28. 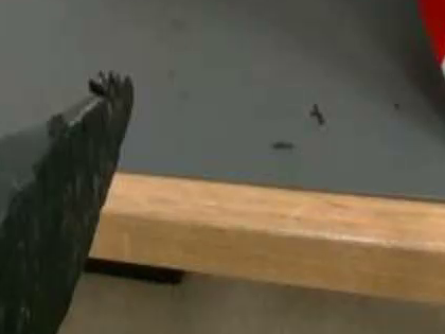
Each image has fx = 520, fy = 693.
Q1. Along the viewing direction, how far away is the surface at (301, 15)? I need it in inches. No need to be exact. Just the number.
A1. 14

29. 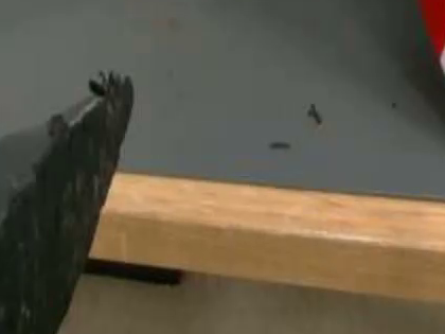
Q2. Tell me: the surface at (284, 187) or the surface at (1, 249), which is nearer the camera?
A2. surface at (1, 249)

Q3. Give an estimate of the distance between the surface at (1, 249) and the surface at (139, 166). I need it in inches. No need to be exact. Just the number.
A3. 7

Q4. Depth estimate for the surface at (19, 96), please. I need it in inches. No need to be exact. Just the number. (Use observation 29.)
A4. 12

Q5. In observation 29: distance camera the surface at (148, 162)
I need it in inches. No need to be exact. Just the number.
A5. 10

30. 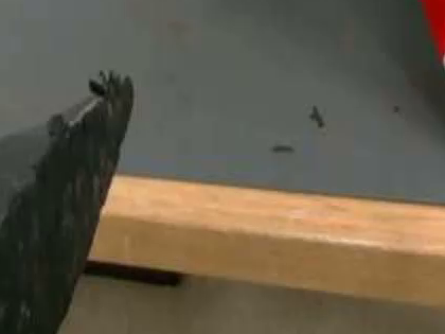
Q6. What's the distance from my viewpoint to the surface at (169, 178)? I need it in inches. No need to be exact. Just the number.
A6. 10

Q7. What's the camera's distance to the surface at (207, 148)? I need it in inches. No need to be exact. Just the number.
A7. 10

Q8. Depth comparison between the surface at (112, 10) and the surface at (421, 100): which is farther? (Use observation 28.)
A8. surface at (112, 10)

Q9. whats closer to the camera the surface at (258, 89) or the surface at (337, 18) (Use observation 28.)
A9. surface at (258, 89)

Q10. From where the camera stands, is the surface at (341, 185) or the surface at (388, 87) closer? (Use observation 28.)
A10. surface at (341, 185)

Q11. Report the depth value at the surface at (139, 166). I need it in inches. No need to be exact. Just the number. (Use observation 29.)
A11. 10

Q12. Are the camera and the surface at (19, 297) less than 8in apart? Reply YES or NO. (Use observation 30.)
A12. YES.

